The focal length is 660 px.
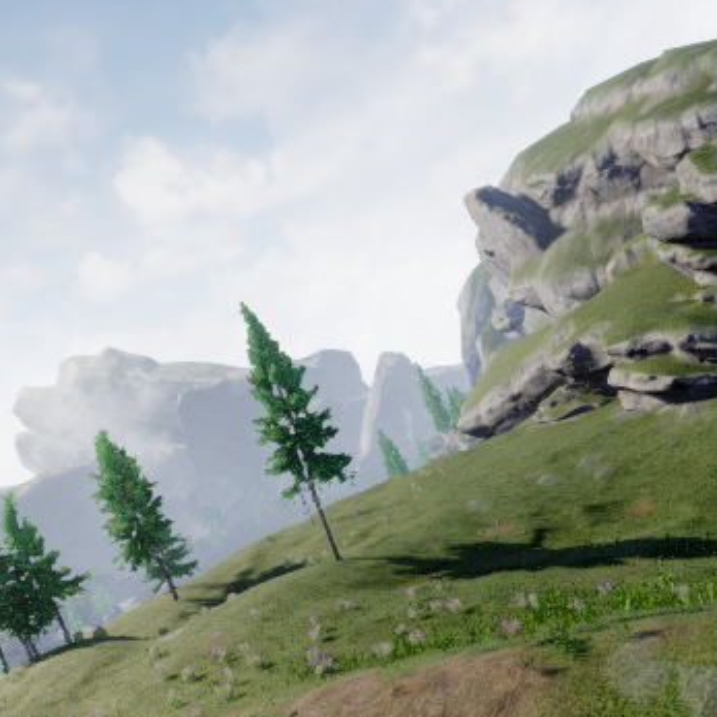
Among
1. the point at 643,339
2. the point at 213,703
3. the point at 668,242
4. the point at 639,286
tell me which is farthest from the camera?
the point at 639,286

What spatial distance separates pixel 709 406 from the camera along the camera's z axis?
40.2m

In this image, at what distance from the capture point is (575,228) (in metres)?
77.7

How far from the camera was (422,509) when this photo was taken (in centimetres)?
4458

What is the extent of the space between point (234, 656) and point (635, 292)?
145 feet

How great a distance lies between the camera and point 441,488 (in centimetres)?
4752

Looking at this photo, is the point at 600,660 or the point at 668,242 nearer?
the point at 600,660

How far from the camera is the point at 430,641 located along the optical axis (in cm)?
2074

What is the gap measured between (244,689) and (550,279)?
6347 centimetres

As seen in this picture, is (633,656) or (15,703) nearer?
(633,656)

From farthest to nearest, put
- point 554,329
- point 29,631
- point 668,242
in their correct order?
point 554,329
point 668,242
point 29,631

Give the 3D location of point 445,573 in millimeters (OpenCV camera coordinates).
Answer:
(4246, 10558, 31640)

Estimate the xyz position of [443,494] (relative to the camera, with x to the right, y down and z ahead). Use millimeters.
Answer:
(5923, 9621, 45574)

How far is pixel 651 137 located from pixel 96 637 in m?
66.5

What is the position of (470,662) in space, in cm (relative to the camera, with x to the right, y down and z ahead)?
(254, 694, 1461)

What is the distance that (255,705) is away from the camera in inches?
733

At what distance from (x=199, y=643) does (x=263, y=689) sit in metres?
10.8

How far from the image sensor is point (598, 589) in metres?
22.6

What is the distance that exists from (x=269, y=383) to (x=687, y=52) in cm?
6226

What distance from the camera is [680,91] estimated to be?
6952 centimetres

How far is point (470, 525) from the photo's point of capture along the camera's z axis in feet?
123

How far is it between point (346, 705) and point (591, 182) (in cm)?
7140

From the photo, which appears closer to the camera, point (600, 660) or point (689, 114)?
point (600, 660)
